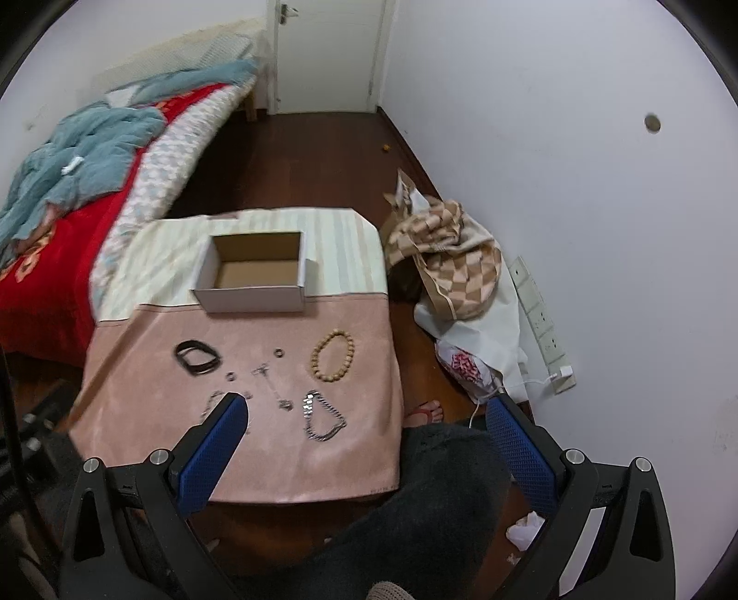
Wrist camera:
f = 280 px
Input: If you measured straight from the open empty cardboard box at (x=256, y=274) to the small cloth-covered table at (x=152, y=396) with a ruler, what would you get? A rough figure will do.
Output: Around 0.29m.
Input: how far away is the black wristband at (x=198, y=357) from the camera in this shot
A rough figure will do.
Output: Around 0.40m.
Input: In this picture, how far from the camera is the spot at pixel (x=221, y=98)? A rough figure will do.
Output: Around 1.02m.
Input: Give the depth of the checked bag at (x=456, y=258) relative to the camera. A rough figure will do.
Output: Around 0.89m.
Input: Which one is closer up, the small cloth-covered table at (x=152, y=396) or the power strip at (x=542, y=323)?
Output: The small cloth-covered table.
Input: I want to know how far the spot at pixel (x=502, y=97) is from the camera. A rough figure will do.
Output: Around 0.69m.
